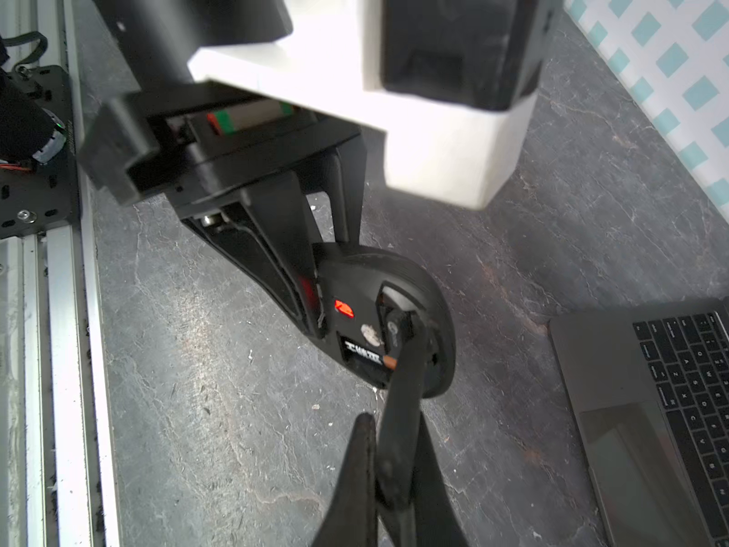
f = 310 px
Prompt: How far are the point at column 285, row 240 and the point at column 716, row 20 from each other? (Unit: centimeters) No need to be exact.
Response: About 61 cm.

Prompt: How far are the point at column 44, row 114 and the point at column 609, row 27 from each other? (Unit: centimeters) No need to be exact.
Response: About 76 cm.

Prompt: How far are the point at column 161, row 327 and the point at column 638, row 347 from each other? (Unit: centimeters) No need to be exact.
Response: About 47 cm.

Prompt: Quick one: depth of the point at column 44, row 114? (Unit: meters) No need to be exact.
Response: 0.32 m, roughly.

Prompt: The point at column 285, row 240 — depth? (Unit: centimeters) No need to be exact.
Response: Approximately 12 cm.

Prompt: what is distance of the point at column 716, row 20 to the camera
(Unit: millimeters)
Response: 350 mm or so.

